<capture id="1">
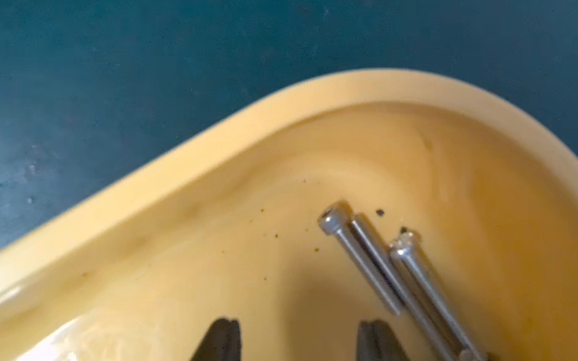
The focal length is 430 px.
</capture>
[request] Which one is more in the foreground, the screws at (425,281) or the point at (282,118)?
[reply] The point at (282,118)
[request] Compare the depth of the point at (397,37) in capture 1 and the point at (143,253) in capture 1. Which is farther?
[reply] The point at (397,37) in capture 1
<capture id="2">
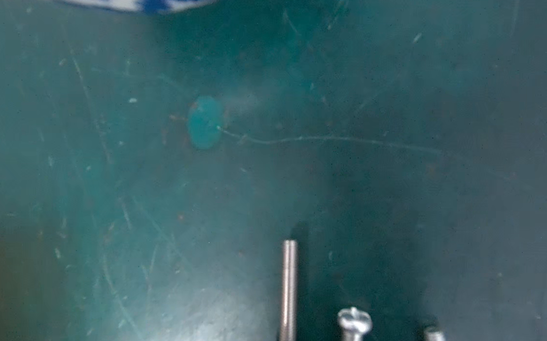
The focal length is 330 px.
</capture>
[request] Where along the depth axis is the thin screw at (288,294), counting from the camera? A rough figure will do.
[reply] 92 mm
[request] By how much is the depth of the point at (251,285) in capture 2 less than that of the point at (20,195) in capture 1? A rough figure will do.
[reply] 28 mm
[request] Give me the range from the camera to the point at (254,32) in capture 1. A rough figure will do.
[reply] 141 mm
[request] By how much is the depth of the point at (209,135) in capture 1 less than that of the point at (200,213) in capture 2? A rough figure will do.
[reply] 30 mm
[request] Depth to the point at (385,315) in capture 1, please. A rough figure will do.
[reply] 145 mm
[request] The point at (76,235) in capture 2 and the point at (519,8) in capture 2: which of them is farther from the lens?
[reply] The point at (76,235) in capture 2
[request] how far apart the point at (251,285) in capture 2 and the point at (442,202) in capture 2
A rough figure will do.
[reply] 60 mm
